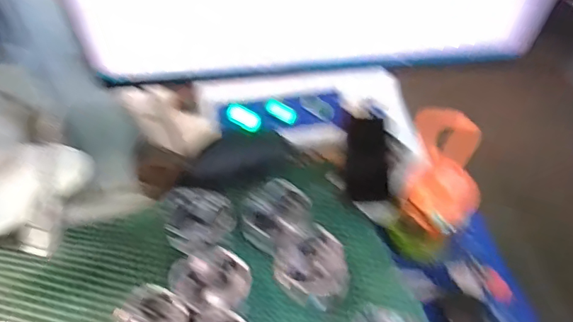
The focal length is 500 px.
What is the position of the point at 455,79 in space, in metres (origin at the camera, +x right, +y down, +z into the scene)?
(0.741, -0.357, 2.179)

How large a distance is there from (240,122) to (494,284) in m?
0.433

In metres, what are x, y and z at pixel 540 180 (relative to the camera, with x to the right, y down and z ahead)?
(1.100, 0.086, 2.169)

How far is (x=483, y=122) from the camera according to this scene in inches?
87.13

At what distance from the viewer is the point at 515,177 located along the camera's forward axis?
7.257ft

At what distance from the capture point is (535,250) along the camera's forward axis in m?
2.164

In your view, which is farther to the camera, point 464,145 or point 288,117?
point 288,117

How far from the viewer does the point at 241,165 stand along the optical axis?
74.4 cm

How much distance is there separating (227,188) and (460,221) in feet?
1.060

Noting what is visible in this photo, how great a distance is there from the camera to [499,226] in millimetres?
2276

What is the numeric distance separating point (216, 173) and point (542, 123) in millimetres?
1823

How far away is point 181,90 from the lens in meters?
0.750

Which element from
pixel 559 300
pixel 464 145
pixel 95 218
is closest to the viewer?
pixel 464 145

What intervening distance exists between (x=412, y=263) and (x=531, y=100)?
1.704 metres

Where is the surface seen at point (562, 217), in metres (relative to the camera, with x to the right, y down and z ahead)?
(1.173, 0.241, 2.127)

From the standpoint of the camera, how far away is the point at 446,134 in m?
0.616

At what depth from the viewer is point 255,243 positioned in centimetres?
67.6

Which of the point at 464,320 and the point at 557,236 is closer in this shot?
the point at 464,320

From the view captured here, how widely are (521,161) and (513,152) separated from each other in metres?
0.051

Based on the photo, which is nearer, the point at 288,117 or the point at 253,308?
the point at 253,308

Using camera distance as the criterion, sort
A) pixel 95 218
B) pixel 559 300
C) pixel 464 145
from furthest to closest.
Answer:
pixel 559 300 → pixel 95 218 → pixel 464 145

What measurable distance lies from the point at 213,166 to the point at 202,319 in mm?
236

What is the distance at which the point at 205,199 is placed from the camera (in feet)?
2.255
